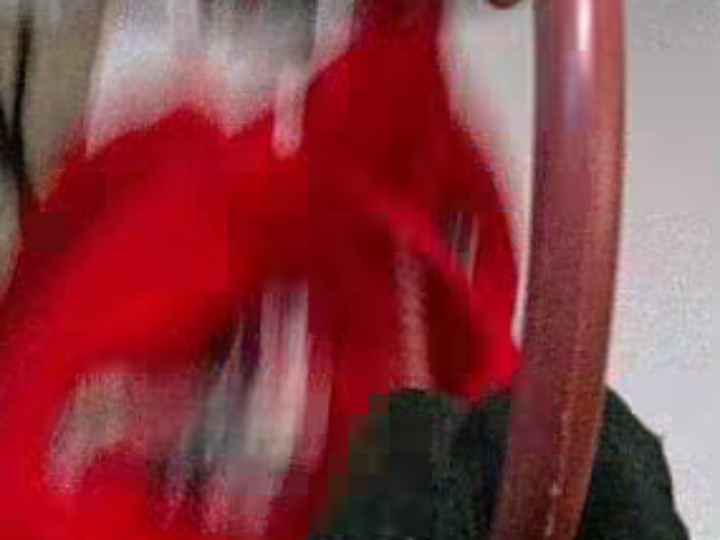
Q1. I want to know how far the spot at pixel column 352, row 271 is from the camera. A rough figure will do.
A1. 374mm

Q2. Of the spot at pixel column 663, row 498 and the spot at pixel column 168, row 510, which one is farther from the camera?
A2. the spot at pixel column 168, row 510

Q3. I wonder if the spot at pixel column 395, row 278 is further away from the camera than the spot at pixel column 653, row 450.
A3. yes

Q4. How far does the camera sit from the spot at pixel column 226, row 243? A rough figure will do.
A4. 378mm

